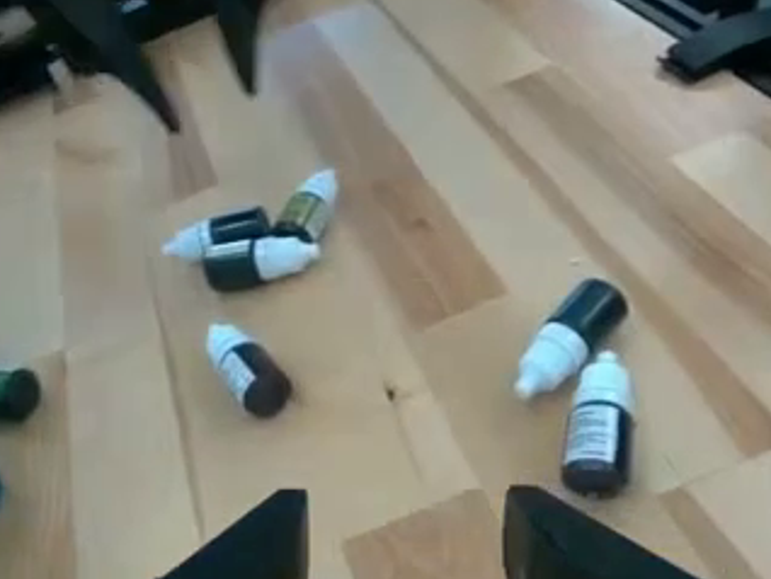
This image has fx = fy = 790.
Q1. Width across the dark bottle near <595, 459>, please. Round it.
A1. Roughly 2 centimeters.

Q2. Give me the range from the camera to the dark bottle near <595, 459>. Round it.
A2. That's 22 centimeters.

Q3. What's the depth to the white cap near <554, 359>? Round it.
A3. It's 25 centimeters away.

